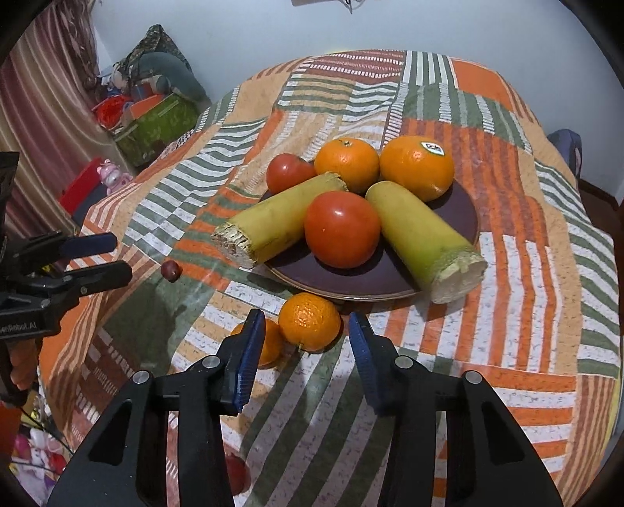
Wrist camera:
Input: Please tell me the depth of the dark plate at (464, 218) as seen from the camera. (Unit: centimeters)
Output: 15.8cm
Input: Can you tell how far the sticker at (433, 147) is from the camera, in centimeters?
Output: 15.8cm
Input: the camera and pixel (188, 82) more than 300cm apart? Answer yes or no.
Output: no
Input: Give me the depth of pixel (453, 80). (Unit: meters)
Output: 0.277m
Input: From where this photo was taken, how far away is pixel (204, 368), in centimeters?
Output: 7.1cm
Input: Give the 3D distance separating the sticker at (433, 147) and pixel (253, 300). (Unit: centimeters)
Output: 18.8cm
